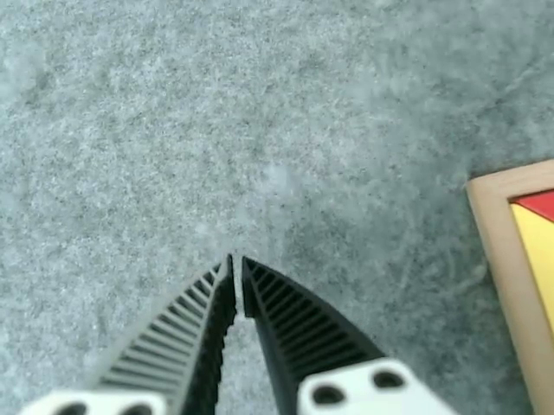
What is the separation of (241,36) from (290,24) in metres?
0.022

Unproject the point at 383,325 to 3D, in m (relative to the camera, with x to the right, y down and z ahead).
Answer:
(0.039, 0.041, 0.144)

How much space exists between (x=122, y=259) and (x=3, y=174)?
0.078 m

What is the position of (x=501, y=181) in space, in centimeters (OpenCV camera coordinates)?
(7.8, -1.1, 13.7)

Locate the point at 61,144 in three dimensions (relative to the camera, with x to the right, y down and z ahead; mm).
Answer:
(-102, -33, 184)

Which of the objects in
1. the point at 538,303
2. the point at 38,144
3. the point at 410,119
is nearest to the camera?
the point at 538,303

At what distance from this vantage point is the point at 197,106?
172mm

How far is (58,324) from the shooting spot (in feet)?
0.566

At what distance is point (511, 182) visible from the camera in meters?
0.136

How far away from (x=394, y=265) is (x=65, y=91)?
0.559 feet

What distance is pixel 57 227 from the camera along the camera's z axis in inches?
7.05

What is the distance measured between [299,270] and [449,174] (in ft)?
0.220

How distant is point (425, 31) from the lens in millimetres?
154

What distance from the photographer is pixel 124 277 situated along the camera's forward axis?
0.554 ft

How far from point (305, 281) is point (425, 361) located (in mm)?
51

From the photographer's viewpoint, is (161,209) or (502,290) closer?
(502,290)

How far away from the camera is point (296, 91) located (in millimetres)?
163

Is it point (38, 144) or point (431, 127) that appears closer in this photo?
point (431, 127)

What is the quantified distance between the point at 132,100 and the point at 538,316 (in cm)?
18.2

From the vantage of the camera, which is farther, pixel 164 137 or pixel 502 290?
pixel 164 137

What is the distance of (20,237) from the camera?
7.18 inches

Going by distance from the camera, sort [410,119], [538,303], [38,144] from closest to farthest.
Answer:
[538,303] → [410,119] → [38,144]

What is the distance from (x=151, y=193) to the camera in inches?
6.75
